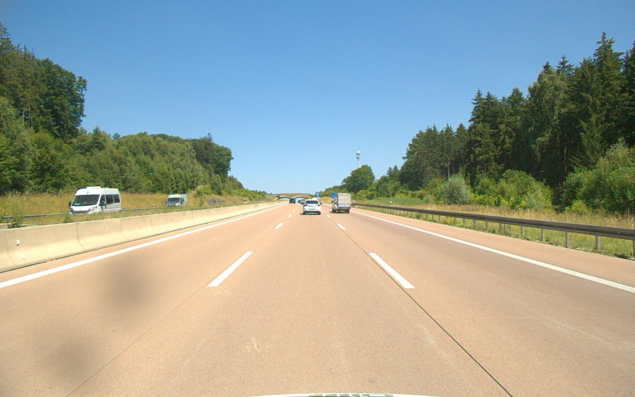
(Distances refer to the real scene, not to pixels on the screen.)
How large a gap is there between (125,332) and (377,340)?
9.42 ft

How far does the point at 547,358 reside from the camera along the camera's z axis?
520 cm

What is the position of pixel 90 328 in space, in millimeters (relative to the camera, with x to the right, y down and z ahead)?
(-2762, 1506, 6354)

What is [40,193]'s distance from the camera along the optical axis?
71887mm

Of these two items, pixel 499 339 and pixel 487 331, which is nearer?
pixel 499 339

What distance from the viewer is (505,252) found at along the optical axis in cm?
1543

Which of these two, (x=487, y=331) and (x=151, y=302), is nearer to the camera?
(x=487, y=331)

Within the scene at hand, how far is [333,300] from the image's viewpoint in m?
8.06

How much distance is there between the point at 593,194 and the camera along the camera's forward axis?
50300 millimetres

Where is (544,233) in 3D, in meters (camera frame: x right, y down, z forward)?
(8.74, 1.43, 21.03)

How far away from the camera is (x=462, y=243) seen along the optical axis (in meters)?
18.3

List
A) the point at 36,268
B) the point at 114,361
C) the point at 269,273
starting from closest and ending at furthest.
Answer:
1. the point at 114,361
2. the point at 269,273
3. the point at 36,268

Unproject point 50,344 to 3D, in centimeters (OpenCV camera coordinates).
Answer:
(-284, 148, 556)

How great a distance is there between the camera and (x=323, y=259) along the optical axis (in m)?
13.6

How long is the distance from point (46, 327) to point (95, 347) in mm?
1239

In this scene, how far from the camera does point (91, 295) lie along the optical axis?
844cm

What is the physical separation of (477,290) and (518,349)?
3560 millimetres

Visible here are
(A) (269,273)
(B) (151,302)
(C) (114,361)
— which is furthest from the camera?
(A) (269,273)

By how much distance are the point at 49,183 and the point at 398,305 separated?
76.7 meters

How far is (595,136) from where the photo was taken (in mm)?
74730

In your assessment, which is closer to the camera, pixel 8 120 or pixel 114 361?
pixel 114 361

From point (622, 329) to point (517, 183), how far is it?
2655 inches

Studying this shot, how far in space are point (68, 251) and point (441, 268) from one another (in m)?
9.54
